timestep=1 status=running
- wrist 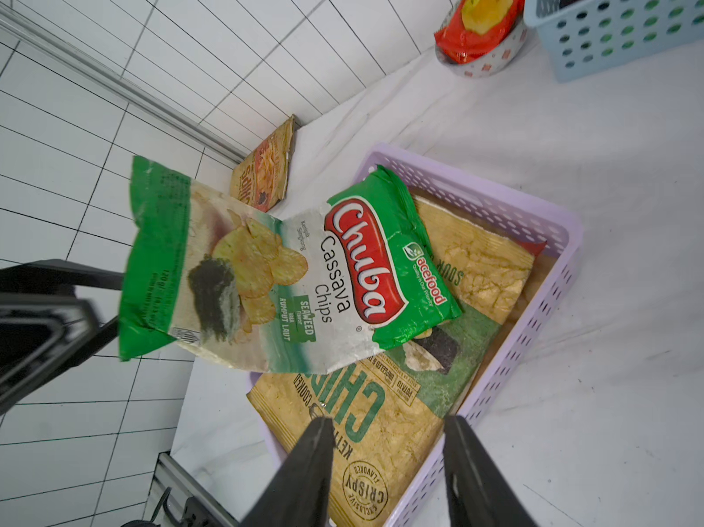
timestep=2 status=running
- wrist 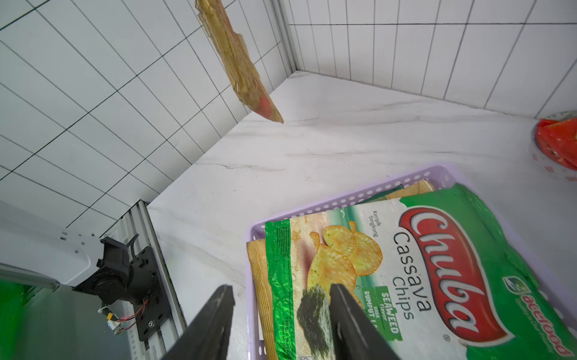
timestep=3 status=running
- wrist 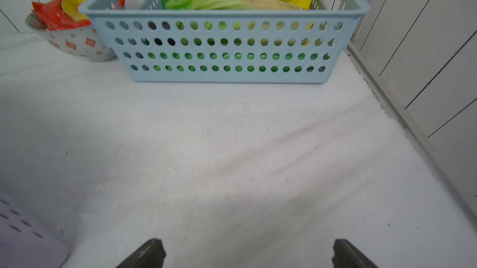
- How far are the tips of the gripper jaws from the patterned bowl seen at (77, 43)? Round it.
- Distance is 31 centimeters.
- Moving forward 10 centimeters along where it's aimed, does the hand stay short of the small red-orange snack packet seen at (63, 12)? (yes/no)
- Yes.
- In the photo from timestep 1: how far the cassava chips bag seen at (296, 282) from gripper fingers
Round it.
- The gap is 21 centimeters.
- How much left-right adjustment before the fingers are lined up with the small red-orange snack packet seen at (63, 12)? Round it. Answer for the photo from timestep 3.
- That's 25 centimeters to the left.
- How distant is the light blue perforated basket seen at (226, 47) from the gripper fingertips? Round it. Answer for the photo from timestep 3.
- Estimated at 19 centimeters.
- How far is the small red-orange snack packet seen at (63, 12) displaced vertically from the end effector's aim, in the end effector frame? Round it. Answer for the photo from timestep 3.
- That's 13 centimeters up, gripper frame.
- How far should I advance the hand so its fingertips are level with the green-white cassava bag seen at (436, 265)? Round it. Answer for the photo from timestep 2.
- Around 11 centimeters to go.
